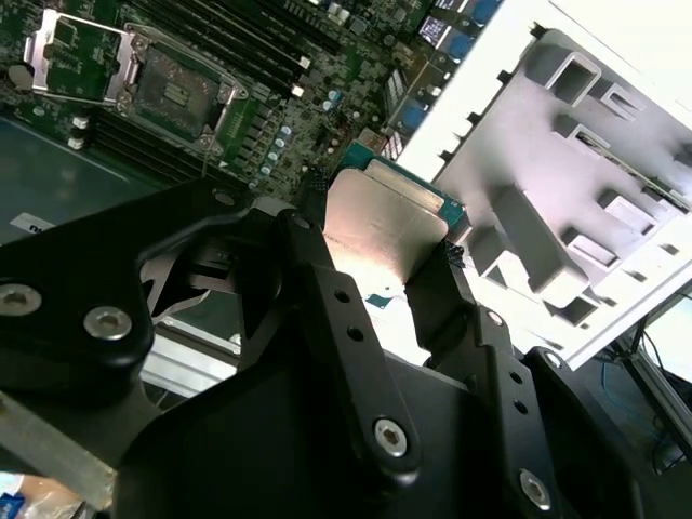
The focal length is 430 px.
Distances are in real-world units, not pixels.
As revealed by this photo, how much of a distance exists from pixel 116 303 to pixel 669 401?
1.475 meters

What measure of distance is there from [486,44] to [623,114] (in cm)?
21.6

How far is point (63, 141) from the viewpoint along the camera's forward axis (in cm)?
37.6

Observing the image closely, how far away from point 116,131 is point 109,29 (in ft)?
0.274

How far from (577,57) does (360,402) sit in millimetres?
336

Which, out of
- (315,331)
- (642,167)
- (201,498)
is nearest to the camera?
(201,498)

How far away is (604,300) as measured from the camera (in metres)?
0.475

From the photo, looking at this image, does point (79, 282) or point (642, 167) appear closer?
point (79, 282)

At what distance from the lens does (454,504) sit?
0.065 m

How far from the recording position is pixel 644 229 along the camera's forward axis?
405mm

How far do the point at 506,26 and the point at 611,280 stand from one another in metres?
0.369

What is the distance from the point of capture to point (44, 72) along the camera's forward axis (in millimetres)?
299

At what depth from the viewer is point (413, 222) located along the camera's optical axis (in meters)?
0.142

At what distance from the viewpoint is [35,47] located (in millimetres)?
285

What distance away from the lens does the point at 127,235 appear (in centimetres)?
8.1

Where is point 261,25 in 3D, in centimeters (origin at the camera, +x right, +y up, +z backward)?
(-6.2, 17.5, -32.1)

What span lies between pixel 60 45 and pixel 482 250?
0.403m

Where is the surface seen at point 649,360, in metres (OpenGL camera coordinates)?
(0.855, -0.289, -1.189)

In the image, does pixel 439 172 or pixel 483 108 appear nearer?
pixel 483 108

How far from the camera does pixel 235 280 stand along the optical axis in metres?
0.106

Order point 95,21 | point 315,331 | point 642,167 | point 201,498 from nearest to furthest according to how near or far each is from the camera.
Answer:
point 201,498
point 315,331
point 95,21
point 642,167

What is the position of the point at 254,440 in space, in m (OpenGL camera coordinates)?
(-0.013, -0.026, -0.061)

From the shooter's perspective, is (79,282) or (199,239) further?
(199,239)
